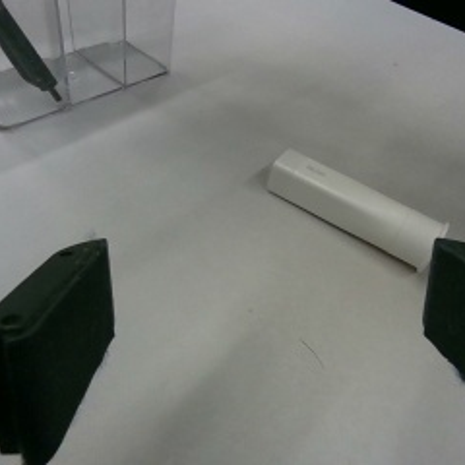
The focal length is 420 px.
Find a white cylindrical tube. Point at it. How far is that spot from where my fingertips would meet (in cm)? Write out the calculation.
Where the fingertips would meet: at (272, 260), depth ≈ 11.4 cm
White cylindrical tube: at (386, 223), depth ≈ 19.9 cm
Ahead = object depth − fingertip depth = 19.9 − 11.4 = 8.5 cm
Right of the fingertips ≈ 6.1 cm
Down from the fingertips ≈ -1.2 cm
Total distance = √(ahead² + right² + down²) = √(8.5² + 6.1² + (-1.2)²) = 10.5 cm
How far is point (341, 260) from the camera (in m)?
0.205
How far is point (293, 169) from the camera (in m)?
0.214
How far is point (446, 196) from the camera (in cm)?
25.5
